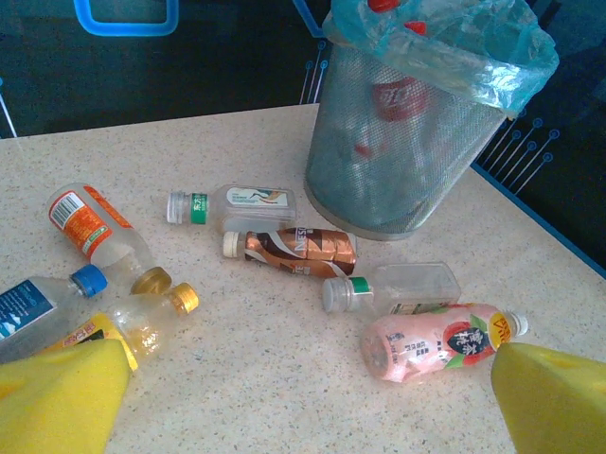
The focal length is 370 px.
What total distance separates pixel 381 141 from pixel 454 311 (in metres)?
0.219

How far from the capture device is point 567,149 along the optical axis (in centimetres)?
65.6

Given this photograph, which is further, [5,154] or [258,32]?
[258,32]

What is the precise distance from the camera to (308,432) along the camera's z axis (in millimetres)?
353

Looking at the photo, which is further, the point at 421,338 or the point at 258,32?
the point at 258,32

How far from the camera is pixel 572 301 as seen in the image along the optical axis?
1.850ft

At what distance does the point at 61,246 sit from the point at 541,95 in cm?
80.3

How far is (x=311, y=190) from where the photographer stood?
576 millimetres

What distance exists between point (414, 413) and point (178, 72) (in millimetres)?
588

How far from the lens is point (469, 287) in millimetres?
535

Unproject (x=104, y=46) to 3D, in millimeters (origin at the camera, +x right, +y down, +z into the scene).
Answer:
(-278, -252, 512)

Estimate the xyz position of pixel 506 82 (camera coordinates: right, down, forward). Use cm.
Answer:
(19.5, -13.8, 35.0)

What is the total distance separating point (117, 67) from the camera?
54.0 cm

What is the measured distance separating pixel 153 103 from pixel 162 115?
0.092 feet

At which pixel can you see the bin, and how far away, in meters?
[398, 170], 0.472 meters

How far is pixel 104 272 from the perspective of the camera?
1.284 ft

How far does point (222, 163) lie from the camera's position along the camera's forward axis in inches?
23.41

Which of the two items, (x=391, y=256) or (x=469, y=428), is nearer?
(x=469, y=428)
